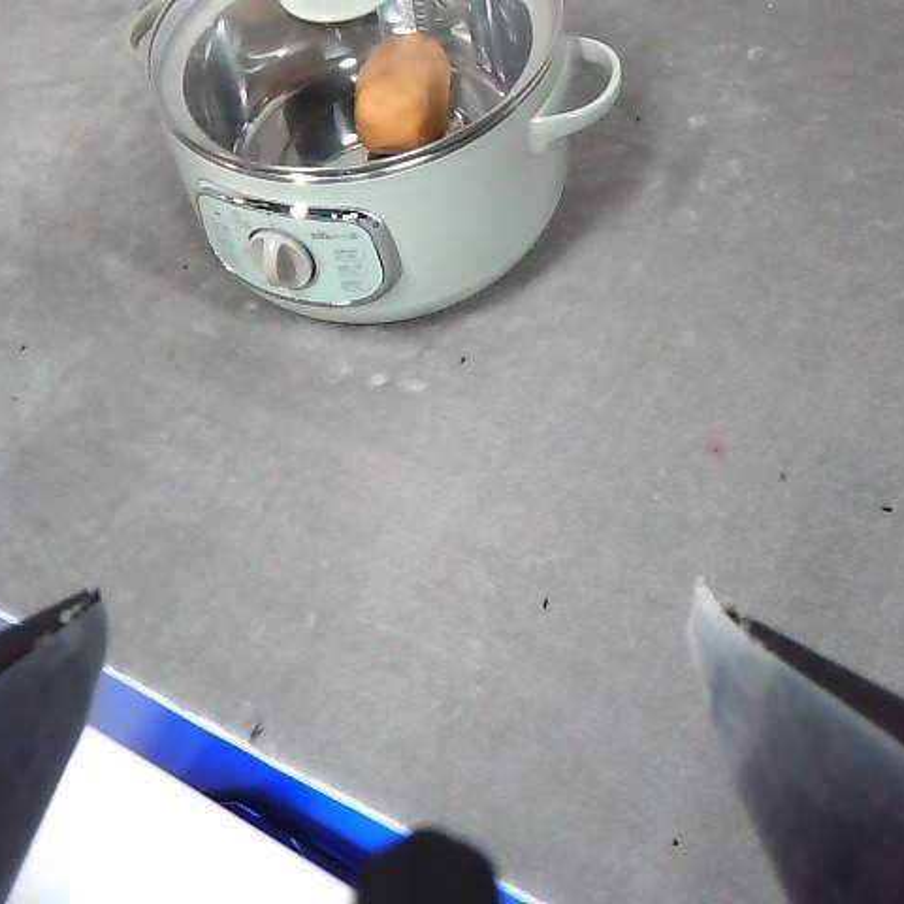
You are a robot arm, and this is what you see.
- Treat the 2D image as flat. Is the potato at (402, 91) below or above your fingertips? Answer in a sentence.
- The potato at (402, 91) appears above the fingertips in the 2D image.
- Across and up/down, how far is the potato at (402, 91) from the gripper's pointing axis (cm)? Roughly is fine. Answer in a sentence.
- The sideways and vertical offset from the gripper's axis to the potato at (402, 91) is 1 cm left and 9 cm up.
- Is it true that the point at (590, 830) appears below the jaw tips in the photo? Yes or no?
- Yes.
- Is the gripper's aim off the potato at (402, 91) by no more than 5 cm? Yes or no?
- No.
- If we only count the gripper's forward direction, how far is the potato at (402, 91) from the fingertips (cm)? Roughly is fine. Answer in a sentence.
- Measured along the approach axis, the fingertips are short of the potato at (402, 91) by 44 cm.
